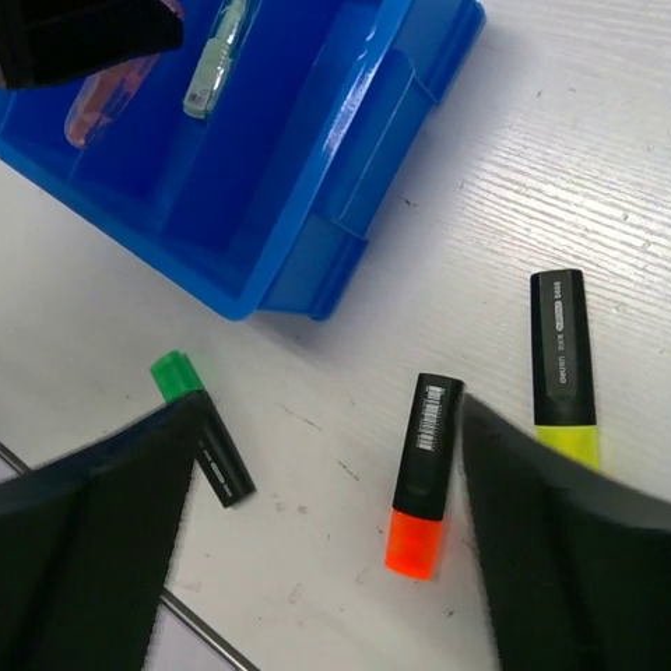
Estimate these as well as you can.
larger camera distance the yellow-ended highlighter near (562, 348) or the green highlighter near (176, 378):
The green highlighter.
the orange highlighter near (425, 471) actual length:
10.5 cm.
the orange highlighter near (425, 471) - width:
2.6 cm.
